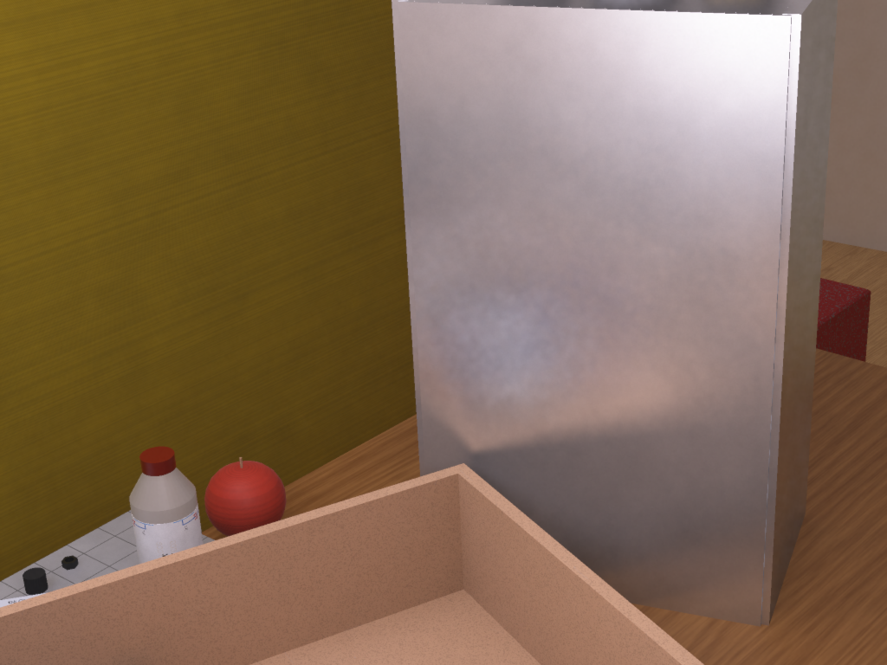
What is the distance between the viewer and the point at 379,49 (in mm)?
1948

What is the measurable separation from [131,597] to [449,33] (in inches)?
19.55

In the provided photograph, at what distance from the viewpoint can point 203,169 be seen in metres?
1.771

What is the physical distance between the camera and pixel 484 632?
125.0 cm

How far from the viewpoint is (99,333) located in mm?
1714

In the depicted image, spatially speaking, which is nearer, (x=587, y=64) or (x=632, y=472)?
(x=587, y=64)

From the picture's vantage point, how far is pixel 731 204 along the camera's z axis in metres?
1.106

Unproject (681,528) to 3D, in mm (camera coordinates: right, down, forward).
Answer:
(197, 163, 1235)

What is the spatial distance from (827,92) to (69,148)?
829 mm

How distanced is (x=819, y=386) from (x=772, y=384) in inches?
20.26

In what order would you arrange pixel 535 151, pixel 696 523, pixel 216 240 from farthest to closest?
pixel 216 240 > pixel 696 523 > pixel 535 151

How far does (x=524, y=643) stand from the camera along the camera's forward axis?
1.225m

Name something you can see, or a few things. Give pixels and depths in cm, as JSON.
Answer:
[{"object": "cap", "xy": [35, 581], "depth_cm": 133.1}, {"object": "bottle", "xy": [164, 507], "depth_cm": 128.6}]

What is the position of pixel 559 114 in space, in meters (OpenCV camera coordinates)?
(0.088, -0.165, 1.128)

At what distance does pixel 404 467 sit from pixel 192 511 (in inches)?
11.02

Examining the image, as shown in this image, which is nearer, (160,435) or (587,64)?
(587,64)

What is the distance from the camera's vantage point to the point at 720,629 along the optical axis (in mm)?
1244

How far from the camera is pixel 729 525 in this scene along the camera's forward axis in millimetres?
1217
